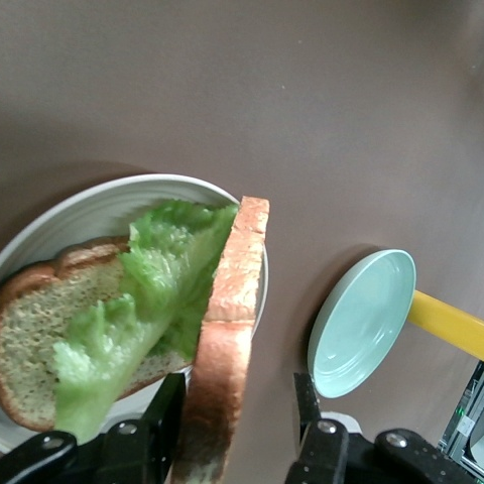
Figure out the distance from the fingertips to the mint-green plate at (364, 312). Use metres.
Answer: 0.363 m
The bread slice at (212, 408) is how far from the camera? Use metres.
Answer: 0.120 m
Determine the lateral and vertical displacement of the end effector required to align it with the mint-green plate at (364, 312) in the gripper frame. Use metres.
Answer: Right: 0.139 m, down: 0.051 m
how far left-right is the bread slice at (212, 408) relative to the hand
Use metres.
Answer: Left: 0.005 m
